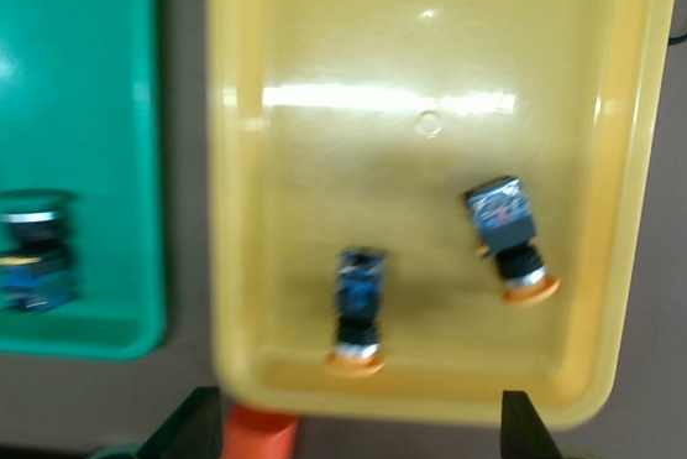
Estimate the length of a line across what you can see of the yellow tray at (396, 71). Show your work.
Actual size ≈ 27.0 cm
Opposite edges: (211, 178), (645, 178)
Size in pixels = 645 - 211 = 434 px
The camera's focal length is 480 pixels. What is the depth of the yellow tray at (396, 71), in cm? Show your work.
Distance = focal length · actual size / size in pixels = 480 · 27.0 / 434 = 29.9 cm
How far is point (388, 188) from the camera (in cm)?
32.3
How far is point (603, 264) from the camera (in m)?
0.316
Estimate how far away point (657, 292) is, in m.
0.330
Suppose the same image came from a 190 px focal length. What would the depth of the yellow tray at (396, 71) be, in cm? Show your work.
Distance = focal length · actual size / size in pixels = 190 · 27.0 / 434 = 11.8 cm
